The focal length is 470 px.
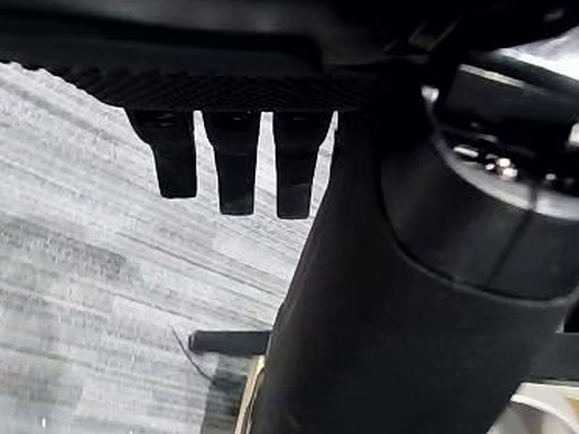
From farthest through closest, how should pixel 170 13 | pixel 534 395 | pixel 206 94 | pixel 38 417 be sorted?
pixel 38 417 → pixel 534 395 → pixel 206 94 → pixel 170 13

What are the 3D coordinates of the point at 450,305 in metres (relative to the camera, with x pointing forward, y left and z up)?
(0.064, -0.022, -0.012)

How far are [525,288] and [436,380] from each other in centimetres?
2.0

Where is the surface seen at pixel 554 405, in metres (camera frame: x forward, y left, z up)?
(0.324, -0.177, -0.125)

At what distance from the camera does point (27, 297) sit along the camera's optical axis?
469mm

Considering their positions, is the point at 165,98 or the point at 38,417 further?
the point at 38,417

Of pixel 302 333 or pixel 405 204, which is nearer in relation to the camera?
pixel 405 204

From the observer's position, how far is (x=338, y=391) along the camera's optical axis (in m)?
0.079

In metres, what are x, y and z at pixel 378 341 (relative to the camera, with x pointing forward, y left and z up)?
(0.071, -0.013, -0.018)

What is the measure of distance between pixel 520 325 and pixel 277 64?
0.159 ft

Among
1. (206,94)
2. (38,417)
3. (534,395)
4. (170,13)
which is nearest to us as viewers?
(170,13)

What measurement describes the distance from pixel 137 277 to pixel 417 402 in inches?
19.85

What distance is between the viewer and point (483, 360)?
69 millimetres

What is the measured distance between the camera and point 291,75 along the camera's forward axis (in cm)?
6.7

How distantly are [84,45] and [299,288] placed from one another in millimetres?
50

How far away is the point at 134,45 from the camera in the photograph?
0.193 ft

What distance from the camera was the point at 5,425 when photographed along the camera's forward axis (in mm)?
444

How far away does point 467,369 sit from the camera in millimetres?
70

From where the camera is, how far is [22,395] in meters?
0.457

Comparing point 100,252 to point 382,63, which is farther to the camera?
point 100,252

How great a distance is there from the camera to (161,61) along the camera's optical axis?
0.207ft

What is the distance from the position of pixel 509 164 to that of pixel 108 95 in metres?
0.063

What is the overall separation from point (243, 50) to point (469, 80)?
2.8 centimetres
